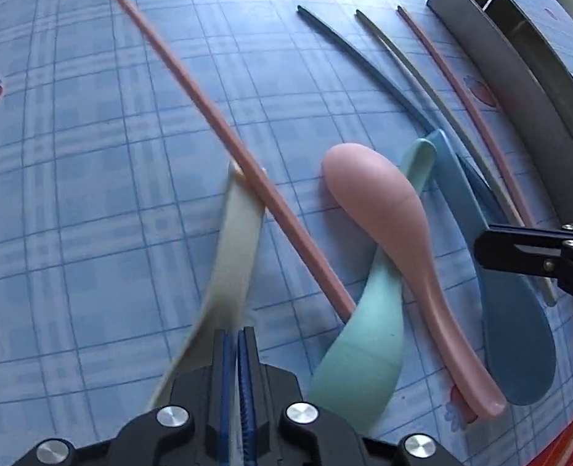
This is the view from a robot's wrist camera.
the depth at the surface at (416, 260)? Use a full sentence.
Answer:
In camera coordinates, the surface at (416, 260) has a depth of 15.7 centimetres.
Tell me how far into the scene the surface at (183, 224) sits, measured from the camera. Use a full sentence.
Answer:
As far as I can tell, the surface at (183, 224) is 15.0 centimetres from the camera.
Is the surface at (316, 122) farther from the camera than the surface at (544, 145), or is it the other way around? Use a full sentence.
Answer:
When the surface at (316, 122) and the surface at (544, 145) are compared by camera distance, the farther is the surface at (544, 145).
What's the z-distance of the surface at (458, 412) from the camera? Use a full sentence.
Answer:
From where the picture was taken, the surface at (458, 412) is about 15.2 centimetres away.
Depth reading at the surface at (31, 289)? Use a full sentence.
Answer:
The distance between the lens and the surface at (31, 289) is 12.3 centimetres.
